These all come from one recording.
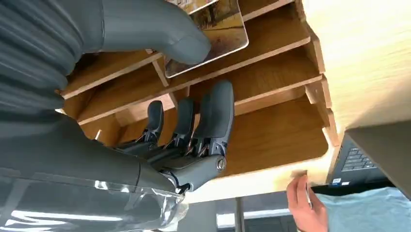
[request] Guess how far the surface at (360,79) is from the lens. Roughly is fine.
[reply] About 271 millimetres.
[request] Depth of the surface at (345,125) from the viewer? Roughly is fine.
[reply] About 345 millimetres.
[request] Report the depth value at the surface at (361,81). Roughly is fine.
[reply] About 273 millimetres.
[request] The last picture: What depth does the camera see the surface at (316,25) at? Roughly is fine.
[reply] About 215 millimetres.
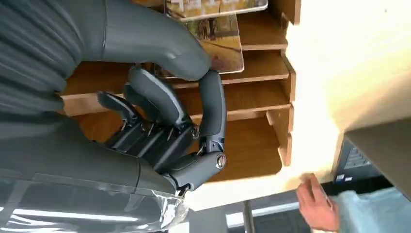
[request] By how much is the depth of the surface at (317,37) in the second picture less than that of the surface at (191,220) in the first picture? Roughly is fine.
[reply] 858 millimetres.
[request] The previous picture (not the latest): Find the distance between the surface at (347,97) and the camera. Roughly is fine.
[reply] About 296 millimetres.
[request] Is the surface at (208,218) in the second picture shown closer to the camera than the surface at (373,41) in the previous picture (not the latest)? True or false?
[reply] False.
